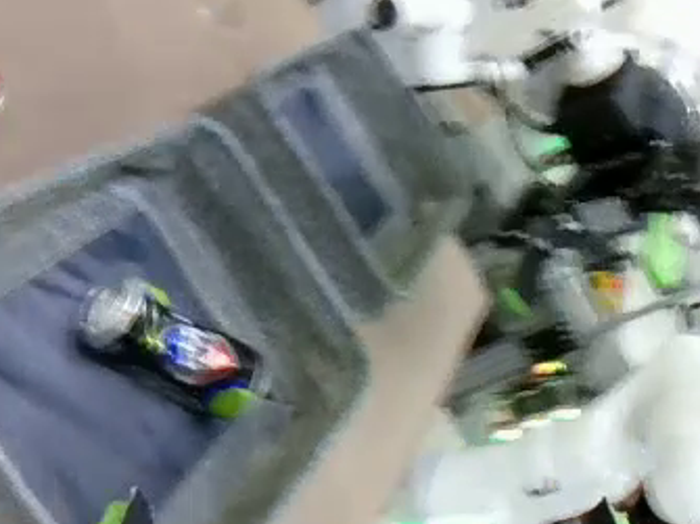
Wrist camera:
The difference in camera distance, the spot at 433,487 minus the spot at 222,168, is thirty-seven centimetres.
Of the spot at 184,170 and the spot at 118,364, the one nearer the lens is the spot at 118,364.
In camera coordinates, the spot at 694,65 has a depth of fifty-two centimetres.
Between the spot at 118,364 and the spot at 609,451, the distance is fifty-five centimetres.
